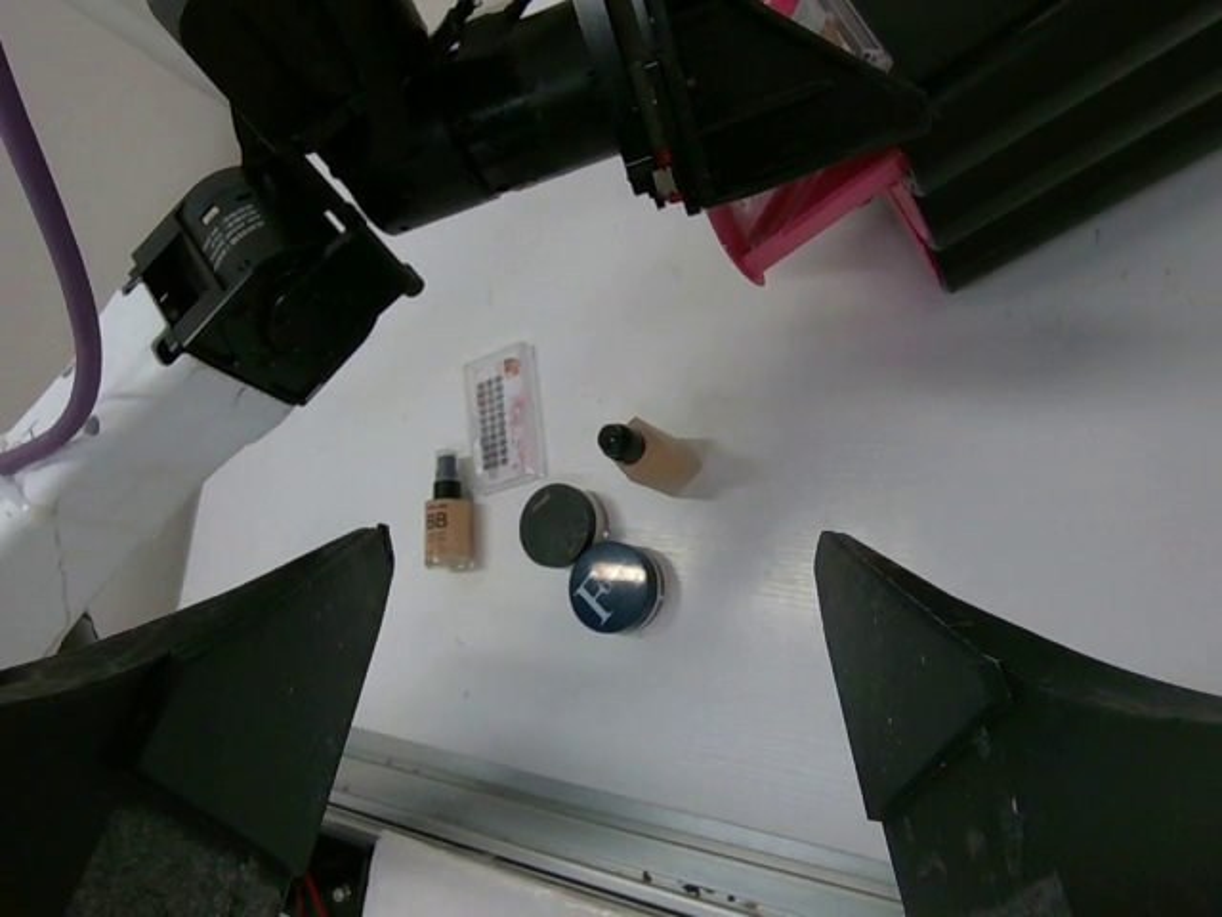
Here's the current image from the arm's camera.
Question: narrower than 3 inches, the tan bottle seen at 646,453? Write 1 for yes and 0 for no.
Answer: 1

